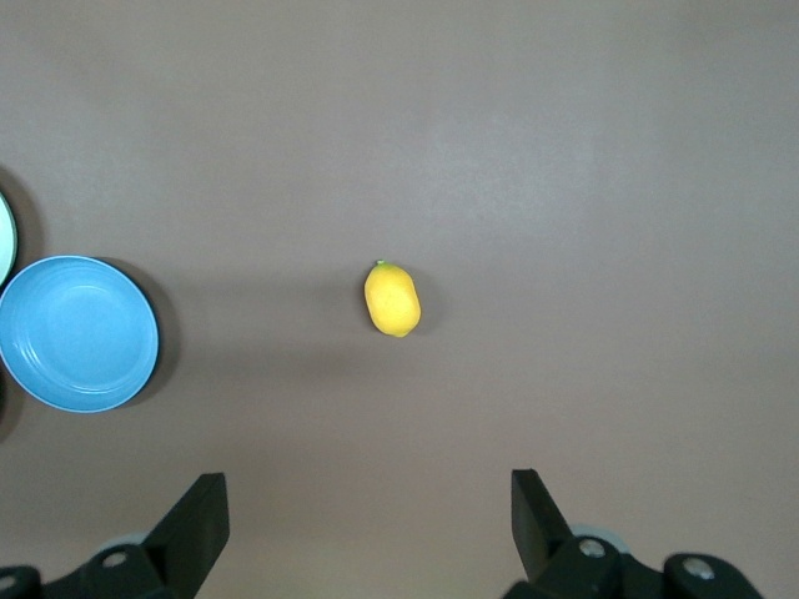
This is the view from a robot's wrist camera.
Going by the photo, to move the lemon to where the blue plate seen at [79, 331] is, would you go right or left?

left

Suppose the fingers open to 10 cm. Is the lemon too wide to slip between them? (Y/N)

N.

